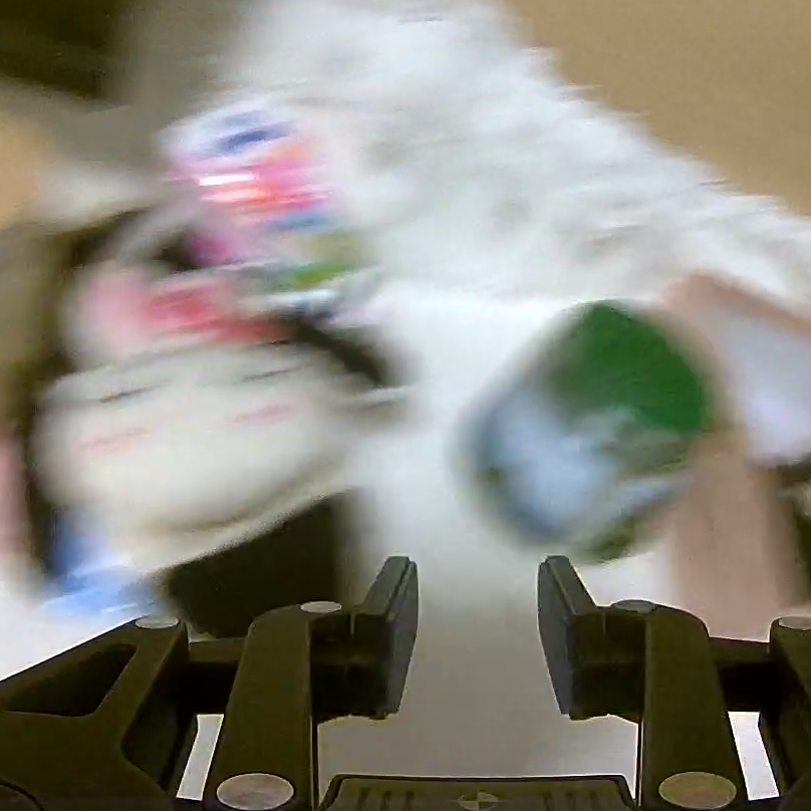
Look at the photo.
**Question:** Which side edge, left or right, would the white pouch located at (183, 434) leave the frame through if it took the longest horizontal path out?
**Answer:** right

**Question:** For someone behind the camera facing the same way, is the white pouch located at (183, 434) on their right-hand side?
**Answer:** no

**Question:** Would turning the camera left reduce the error in centring the green-topped container located at (594, 414)?
**Answer:** no

